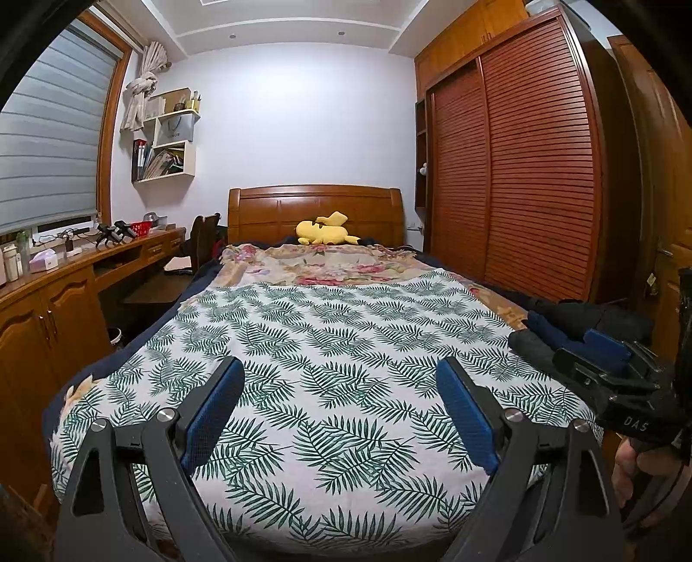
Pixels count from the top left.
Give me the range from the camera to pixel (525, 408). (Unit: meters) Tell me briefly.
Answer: 0.41 meters or so.
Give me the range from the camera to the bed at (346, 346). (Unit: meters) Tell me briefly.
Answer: 0.70 meters or so.
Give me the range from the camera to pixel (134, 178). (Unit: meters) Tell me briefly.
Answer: 1.52 meters or so.
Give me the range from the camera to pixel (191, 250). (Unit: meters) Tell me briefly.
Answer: 1.33 meters or so.
